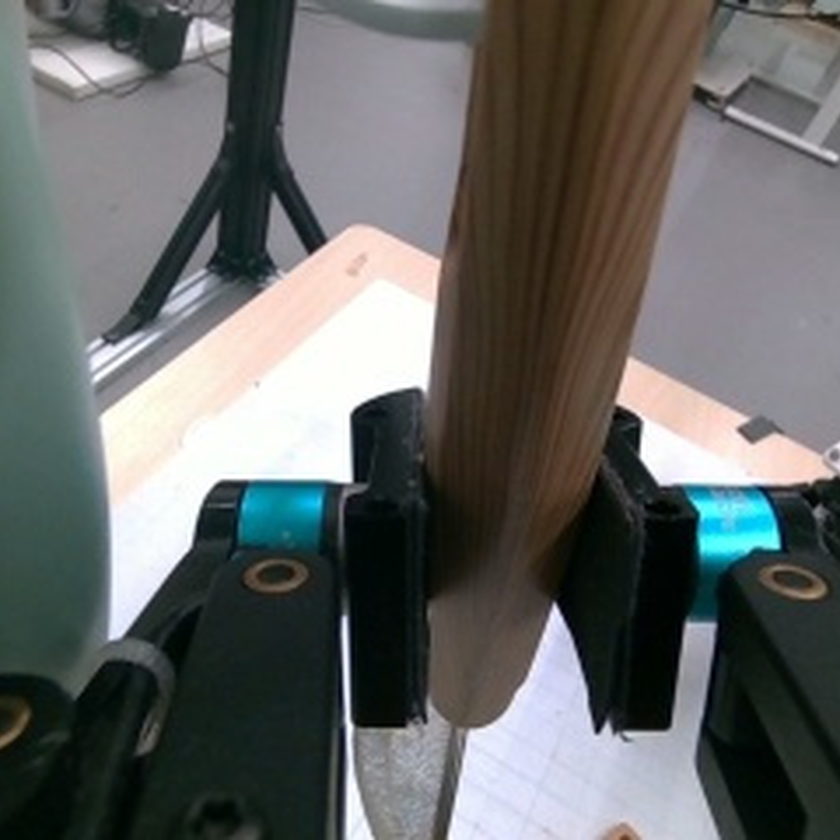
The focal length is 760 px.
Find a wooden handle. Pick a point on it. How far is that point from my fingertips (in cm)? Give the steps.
Where the fingertips would meet: at (481, 469), depth ≈ 11.4 cm
Wooden handle: at (582, 64), depth ≈ 5.7 cm
Ahead = object depth - fingertip depth = 5.7 - 11.4 = -5.7 cm
Right of the fingertips ≈ 0.3 cm
Down from the fingertips ≈ -3.4 cm
Straight-line distance = √(ahead² + right² + down²) = √((-5.7)² + 0.3² + (-3.4)²) = 6.6 cm
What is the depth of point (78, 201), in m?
1.719
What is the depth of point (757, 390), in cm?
183.5
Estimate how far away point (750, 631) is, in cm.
6.7
